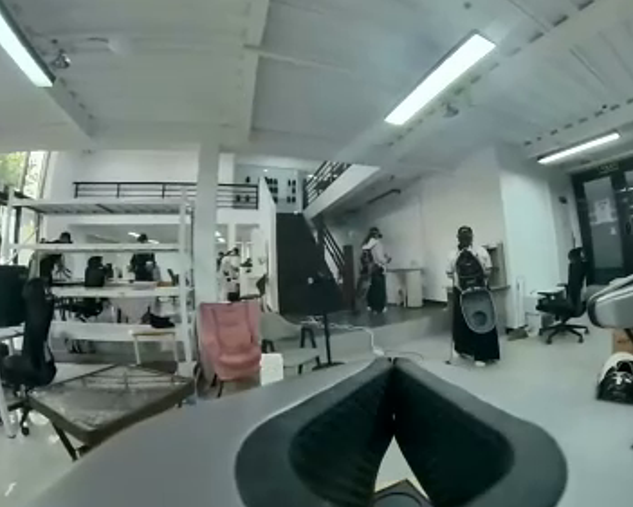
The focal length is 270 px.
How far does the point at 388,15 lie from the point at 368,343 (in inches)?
142.05

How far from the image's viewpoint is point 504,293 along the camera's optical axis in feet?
10.788

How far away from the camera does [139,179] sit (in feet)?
24.245

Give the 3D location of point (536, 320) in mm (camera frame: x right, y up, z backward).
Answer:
(3017, -1047, -3022)

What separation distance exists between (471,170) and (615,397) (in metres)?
3.559

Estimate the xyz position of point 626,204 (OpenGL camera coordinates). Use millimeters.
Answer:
(5271, 727, -2747)

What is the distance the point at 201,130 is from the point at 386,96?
2224 mm

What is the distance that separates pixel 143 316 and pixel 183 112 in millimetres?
2973

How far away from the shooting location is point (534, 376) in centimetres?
196.2

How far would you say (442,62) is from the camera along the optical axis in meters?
1.413

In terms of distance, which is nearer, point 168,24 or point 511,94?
point 168,24

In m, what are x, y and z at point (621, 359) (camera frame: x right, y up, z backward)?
(1.832, -0.765, -1.000)

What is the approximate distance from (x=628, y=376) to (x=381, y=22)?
2870mm

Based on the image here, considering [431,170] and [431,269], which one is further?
[431,269]

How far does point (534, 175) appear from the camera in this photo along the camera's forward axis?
3.401 meters

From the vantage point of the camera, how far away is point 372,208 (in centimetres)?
590.4

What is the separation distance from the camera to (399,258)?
526.2 centimetres

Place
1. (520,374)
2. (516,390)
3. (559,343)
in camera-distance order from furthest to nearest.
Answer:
(559,343), (520,374), (516,390)

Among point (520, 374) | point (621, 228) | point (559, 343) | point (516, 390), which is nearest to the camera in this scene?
point (516, 390)

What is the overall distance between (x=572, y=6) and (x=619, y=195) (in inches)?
162.31

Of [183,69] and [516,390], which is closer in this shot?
[516,390]

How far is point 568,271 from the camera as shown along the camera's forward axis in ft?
7.835

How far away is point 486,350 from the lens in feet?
8.241
